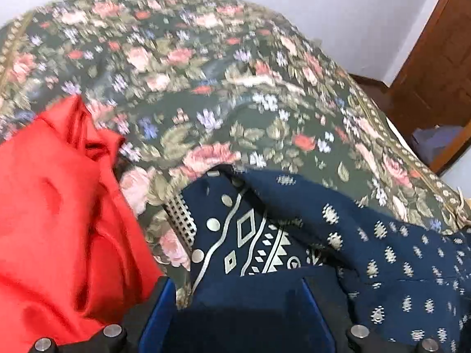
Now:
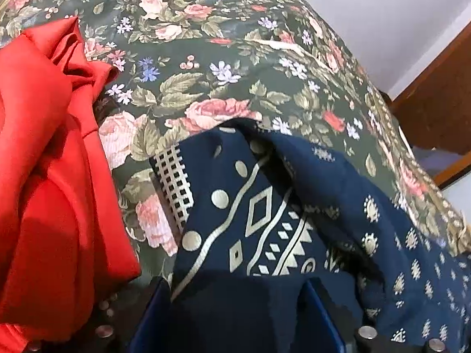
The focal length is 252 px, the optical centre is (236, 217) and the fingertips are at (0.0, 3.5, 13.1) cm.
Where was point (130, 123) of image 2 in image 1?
[143, 176]
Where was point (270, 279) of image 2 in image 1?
[257, 276]
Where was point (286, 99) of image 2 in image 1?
[260, 134]
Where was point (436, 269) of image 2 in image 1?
[415, 251]
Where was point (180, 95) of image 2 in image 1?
[178, 147]
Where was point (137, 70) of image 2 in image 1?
[140, 130]
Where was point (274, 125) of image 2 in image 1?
[251, 160]
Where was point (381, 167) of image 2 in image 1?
[354, 170]
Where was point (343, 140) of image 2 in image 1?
[314, 157]
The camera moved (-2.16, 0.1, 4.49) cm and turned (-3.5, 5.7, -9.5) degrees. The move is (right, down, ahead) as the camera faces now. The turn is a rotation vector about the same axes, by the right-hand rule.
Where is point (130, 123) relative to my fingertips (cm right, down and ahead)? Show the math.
Same point in image 1: (143, 176)
Lens distortion: too large to triangulate
Depth by eye ≈ 15.0 cm
Right of the camera ≈ -7.1 cm
Down from the camera ≈ -6.3 cm
From the fingertips = (right, down, depth) − fingertips = (-7.1, -6.3, 15.0) − (0.0, 3.5, 13.1) = (-7.1, -9.8, 1.9) cm
Would the fingertips close on that exact spot? no
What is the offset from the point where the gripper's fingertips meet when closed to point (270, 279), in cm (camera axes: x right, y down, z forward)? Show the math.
Same point in image 1: (257, 276)
Lens distortion: small
Without the rotation = (257, 276) rotated by (3.5, -5.7, 9.5) degrees = (223, 261)
Disparity in x = 223 − 270 = -47 px
Pixels from centre = 223 − 236 = -13 px
Depth = (focal length × move right − pixels from centre × move ahead) ÷ disparity = (252 × (-2.16) − (-13) × 4.49) ÷ (-47) = (-544.32 − (-58.37)) ÷ (-47) = -485.95 ÷ (-47) = 10.3 cm
Right of the camera = (x − centre x) × depth ÷ focal length = (270 − 236) × 10.3 ÷ 252 = 1.4 cm
Down from the camera = (y − centre y) × depth ÷ focal length = (279 − 217) × 10.3 ÷ 252 = 2.5 cm
From the fingertips = (right, down, depth) − fingertips = (1.4, 2.5, 10.3) − (0.0, 3.5, 13.1) = (1.4, -1.0, -2.8) cm
Would the fingertips close on that exact spot? maybe
